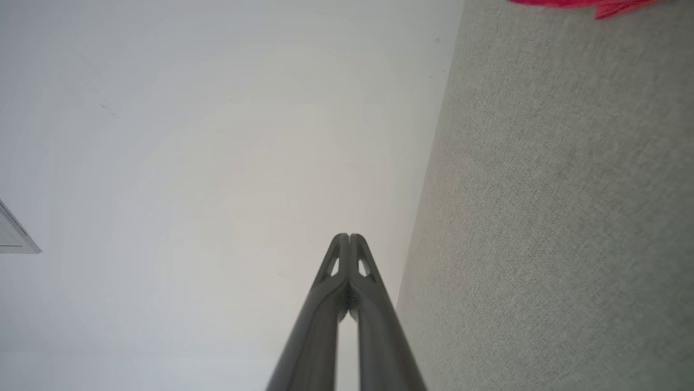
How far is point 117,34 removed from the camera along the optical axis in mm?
419

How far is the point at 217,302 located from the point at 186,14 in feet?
2.065

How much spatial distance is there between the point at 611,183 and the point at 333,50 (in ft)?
1.549

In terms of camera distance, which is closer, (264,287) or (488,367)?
(488,367)

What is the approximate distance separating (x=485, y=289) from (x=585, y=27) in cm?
18.5

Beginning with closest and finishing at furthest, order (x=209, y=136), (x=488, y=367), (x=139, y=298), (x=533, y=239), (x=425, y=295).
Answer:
(x=533, y=239)
(x=488, y=367)
(x=425, y=295)
(x=209, y=136)
(x=139, y=298)

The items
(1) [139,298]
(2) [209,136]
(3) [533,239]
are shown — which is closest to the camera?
(3) [533,239]

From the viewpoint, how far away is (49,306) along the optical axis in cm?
62.9

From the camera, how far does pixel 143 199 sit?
54.4 cm

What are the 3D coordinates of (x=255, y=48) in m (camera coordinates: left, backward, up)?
(0.157, -0.457, 0.258)

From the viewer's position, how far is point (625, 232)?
110 millimetres

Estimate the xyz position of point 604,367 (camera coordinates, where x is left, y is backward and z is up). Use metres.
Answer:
(-0.122, -0.119, -0.081)

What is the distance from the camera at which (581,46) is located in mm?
130

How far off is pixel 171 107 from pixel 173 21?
0.140m

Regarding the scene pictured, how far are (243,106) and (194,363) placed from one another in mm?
757

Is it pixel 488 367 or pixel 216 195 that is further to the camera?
pixel 216 195

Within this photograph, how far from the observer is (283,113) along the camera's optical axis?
50.6cm

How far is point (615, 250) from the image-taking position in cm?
11.5

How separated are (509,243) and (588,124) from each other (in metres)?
0.091

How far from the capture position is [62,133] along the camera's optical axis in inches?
18.80

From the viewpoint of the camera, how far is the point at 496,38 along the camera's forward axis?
20.7cm

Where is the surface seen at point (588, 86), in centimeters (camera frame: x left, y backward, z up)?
(-12.0, -12.6, 5.4)

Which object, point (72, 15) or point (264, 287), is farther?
point (264, 287)
